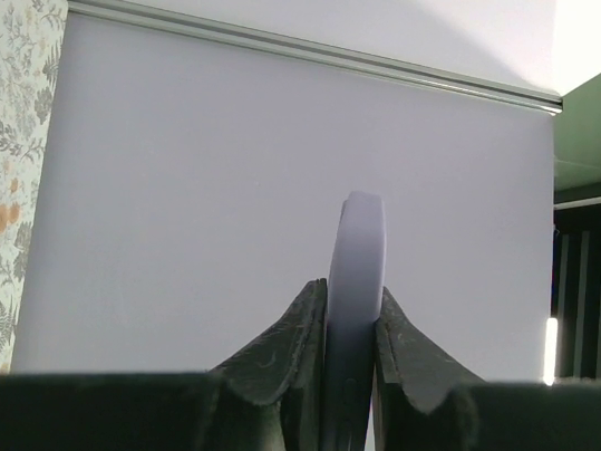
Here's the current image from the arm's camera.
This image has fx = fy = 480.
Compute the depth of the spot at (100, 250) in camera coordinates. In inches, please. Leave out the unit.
32.3
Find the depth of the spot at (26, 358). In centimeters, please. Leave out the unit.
79.0
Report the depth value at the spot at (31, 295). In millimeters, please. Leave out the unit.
799
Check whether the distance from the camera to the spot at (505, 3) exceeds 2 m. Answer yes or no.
No
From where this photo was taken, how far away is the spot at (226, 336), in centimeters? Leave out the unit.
83.5
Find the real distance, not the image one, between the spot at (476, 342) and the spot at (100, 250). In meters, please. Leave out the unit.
0.692
